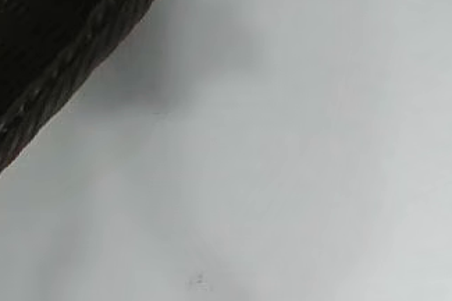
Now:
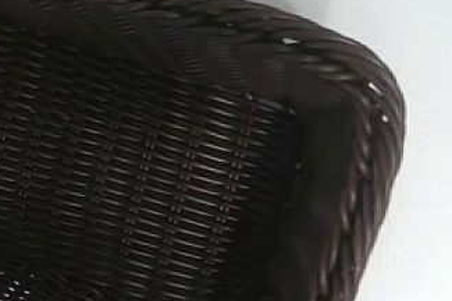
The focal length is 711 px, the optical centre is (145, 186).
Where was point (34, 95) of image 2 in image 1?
hidden
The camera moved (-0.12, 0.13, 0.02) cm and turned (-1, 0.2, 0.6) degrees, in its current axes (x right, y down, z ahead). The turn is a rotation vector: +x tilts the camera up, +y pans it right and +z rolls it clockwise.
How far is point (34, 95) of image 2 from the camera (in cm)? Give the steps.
Same point in image 1: hidden, so can't triangulate
Depth: about 37.5 cm
